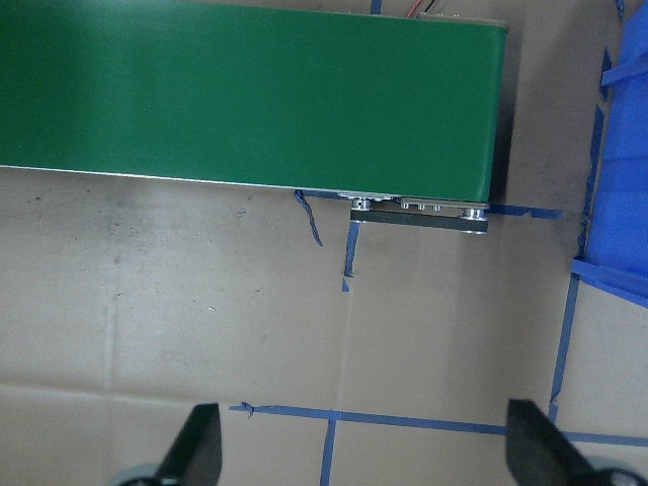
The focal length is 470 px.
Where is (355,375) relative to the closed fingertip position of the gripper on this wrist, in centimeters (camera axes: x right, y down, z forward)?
(2.0, 8.5, 35.0)

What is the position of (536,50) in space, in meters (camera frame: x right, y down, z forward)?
(0.210, -0.194, 0.471)

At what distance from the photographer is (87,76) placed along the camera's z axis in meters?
0.409

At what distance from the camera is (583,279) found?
1.576ft

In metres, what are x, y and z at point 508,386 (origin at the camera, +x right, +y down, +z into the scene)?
(0.198, 0.155, 0.510)

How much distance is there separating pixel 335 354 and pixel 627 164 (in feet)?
1.118

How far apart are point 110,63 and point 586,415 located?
59.5 cm

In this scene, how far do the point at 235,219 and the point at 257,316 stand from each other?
0.106m

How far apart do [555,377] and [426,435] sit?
0.153 metres

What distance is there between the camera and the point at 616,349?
1.658ft

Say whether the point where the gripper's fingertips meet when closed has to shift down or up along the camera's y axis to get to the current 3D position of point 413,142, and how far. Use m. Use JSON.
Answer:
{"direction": "up", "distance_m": 0.146}

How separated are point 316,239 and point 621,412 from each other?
0.384 meters

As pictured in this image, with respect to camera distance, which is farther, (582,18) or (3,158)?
(582,18)

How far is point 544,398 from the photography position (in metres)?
0.511

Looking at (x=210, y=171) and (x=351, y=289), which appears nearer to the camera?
(x=210, y=171)

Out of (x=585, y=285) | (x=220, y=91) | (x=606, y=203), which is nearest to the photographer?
(x=220, y=91)

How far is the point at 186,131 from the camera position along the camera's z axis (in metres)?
0.413

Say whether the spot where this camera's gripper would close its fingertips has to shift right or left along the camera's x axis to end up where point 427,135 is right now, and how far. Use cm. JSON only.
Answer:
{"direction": "right", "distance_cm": 7.7}

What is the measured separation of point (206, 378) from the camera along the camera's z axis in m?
0.511

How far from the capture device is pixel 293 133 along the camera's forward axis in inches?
16.23

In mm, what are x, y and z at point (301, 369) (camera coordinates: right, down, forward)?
(-27, 136, 509)

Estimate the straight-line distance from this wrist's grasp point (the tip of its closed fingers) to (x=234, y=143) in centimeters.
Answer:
30.6

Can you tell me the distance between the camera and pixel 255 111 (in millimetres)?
411

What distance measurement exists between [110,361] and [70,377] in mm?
49

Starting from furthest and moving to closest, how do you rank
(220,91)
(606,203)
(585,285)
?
(585,285) > (606,203) > (220,91)

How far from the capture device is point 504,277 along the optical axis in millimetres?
497

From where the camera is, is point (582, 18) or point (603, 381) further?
point (603, 381)
